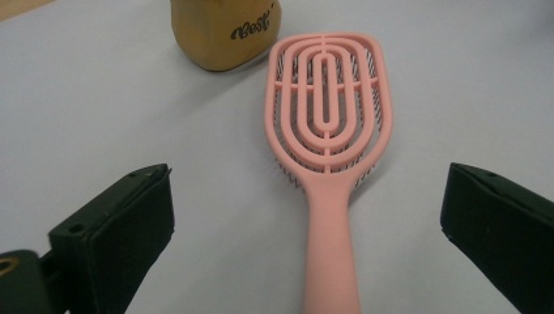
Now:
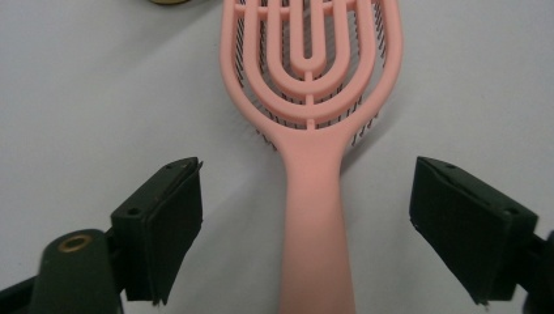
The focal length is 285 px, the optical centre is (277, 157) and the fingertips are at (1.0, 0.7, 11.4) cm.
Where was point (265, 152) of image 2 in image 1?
[289, 188]
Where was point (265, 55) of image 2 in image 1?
[295, 118]
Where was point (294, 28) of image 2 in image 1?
[317, 101]
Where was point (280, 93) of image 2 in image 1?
[305, 146]
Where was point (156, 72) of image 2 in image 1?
[203, 122]
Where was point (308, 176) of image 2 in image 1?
[324, 207]
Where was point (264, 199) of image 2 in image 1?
[287, 224]
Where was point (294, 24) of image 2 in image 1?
[317, 98]
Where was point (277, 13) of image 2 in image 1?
[305, 89]
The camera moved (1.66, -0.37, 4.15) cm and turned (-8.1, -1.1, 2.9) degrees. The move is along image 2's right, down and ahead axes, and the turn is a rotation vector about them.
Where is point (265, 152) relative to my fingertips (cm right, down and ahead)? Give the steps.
Same point in image 1: (289, 188)
Lens distortion: small
Without the rotation = (289, 188) rotated by (8.1, 1.1, -2.9) degrees = (295, 147)
Shift in x = 295 - 265 = 30 px
Pixels from centre = 295 - 277 = 18 px
Depth = (focal length * move right - pixels from centre * move ahead) / shift = (285 * 1.66 - 18 * 4.15) / 30 = (473.1 - 74.7) / 30 = 398.4 / 30 = 13.3 cm
Right of the camera = (x - centre x) * depth / focal length = (265 - 277) * 13.3 / 285 = -0.6 cm
Down from the camera = (y - centre y) * depth / focal length = (152 - 157) * 13.3 / 285 = -0.2 cm
Offset = (right, down, depth) - fingertips = (-0.6, -0.2, 13.3) - (1.0, 0.7, 11.4) = (-1.6, -0.9, 1.9) cm
If I closed now, would that point be between the fingertips? no
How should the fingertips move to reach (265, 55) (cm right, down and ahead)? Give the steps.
Same point in image 1: (295, 118)
Lens distortion: small
Without the rotation = (295, 118) rotated by (8.1, 1.1, -2.9) degrees = (298, 75)
Shift in x = 298 - 265 = 33 px
Pixels from centre = 298 - 277 = 21 px
Depth = (focal length * move right - pixels from centre * move ahead) / shift = (285 * 1.66 - 21 * 4.15) / 33 = (473.1 - 87.15) / 33 = 385.95 / 33 = 11.7 cm
Right of the camera = (x - centre x) * depth / focal length = (265 - 277) * 11.7 / 285 = -0.5 cm
Down from the camera = (y - centre y) * depth / focal length = (55 - 157) * 11.7 / 285 = -4.2 cm
Offset = (right, down, depth) - fingertips = (-0.5, -4.2, 11.7) - (1.0, 0.7, 11.4) = (-1.5, -4.9, 0.3) cm
If I closed now, would that point be between the fingertips? no
